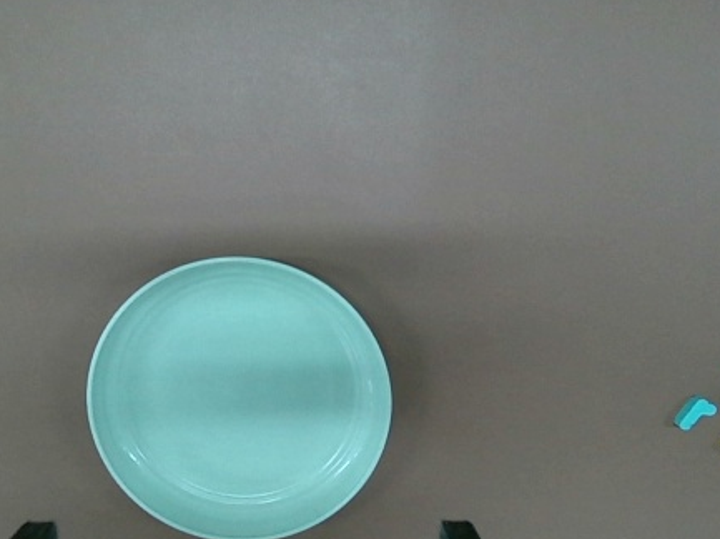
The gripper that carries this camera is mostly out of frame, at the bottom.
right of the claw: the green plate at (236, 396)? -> no
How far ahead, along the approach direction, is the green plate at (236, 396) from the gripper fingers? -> It's 27.3 centimeters.
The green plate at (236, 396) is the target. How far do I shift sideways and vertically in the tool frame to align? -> The gripper should go 2.7 centimeters left and 3.3 centimeters down.
